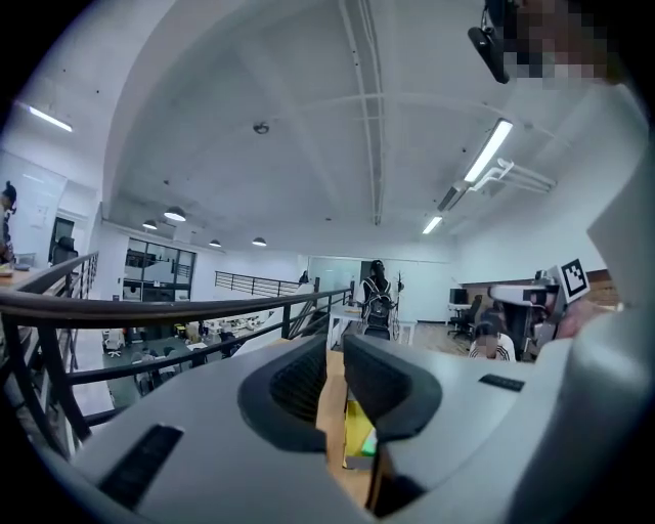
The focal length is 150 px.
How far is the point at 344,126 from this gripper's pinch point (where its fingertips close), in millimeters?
2942

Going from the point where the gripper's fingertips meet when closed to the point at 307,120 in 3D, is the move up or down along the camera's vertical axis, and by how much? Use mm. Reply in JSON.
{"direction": "up", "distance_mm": 2294}

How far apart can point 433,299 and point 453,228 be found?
8.284ft

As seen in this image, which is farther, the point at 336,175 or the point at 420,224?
the point at 420,224

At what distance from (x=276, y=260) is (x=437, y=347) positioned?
5.794m

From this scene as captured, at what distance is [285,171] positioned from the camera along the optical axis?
3.219 meters

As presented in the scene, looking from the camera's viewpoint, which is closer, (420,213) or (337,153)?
(337,153)

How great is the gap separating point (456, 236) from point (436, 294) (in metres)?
2.242

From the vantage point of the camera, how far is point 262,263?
19.789ft

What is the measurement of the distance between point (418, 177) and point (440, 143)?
3.225 ft

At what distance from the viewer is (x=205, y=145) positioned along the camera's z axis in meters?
2.207

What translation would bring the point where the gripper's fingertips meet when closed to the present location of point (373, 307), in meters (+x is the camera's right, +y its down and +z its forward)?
(0.480, 0.479, 1.578)

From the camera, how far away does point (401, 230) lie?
17.514 feet

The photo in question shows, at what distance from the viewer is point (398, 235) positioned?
5.351m

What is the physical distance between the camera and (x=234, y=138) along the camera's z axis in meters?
2.191

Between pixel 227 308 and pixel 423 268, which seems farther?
pixel 423 268

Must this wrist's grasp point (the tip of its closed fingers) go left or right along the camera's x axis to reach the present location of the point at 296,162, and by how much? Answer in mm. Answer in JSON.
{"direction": "left", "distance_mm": 729}

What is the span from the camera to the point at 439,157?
7.004 ft

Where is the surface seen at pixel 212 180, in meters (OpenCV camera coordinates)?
(-3.206, -2.192, 3.326)

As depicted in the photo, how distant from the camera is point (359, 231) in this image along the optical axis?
5.671m

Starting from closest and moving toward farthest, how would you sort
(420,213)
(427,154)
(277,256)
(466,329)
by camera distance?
(427,154), (466,329), (420,213), (277,256)

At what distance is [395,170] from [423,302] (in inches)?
169.96

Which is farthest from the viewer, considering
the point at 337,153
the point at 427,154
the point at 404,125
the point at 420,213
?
the point at 420,213

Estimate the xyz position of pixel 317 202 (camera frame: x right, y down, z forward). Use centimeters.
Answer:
(-38.0, -180.4, 454.2)

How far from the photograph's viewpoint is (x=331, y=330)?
210.7 centimetres

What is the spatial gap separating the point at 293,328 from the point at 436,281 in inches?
195.35

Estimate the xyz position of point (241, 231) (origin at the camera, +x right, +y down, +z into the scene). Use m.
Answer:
(-3.898, -1.279, 6.156)
